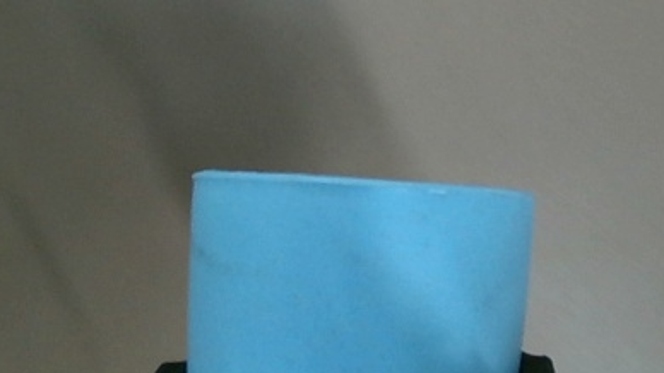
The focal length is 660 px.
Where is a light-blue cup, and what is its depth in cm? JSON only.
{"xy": [358, 303], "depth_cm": 11.8}
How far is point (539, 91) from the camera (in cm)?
32.6
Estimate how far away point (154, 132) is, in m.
0.325
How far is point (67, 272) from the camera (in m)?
0.324
